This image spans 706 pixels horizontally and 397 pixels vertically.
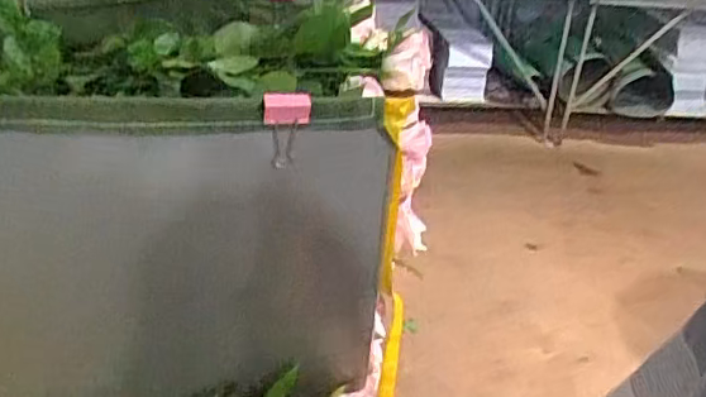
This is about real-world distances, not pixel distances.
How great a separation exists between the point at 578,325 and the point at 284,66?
1.65m

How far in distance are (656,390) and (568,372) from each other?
1663mm

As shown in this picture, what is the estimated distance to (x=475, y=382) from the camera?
6.190 feet

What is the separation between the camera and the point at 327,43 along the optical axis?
69.1 cm

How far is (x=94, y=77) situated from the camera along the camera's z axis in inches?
28.45

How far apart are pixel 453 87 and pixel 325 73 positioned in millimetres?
2251

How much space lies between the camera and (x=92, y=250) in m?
0.56

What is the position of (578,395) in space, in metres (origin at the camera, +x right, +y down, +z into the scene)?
(0.588, 0.512, 1.866)

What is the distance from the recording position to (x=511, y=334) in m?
2.05

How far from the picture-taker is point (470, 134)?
291.1 centimetres

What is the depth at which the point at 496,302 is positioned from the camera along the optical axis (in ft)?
7.11

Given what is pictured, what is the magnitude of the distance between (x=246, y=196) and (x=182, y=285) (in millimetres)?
111

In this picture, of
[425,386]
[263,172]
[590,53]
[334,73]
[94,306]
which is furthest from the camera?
[590,53]

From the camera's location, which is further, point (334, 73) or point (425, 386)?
point (425, 386)

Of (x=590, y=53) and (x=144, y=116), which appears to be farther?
(x=590, y=53)

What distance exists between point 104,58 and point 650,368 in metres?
0.57

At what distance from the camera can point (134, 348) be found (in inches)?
25.04

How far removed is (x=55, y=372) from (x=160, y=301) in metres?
0.11

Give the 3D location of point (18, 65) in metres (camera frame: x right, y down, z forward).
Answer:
(-0.347, -0.139, 0.744)

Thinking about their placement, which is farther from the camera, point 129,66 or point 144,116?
point 129,66

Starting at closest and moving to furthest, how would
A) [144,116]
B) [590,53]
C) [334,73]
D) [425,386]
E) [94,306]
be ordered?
1. [144,116]
2. [94,306]
3. [334,73]
4. [425,386]
5. [590,53]

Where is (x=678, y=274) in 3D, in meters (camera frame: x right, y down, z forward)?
(1.004, 0.236, 2.210)

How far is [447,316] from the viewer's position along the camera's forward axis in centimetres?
208.2
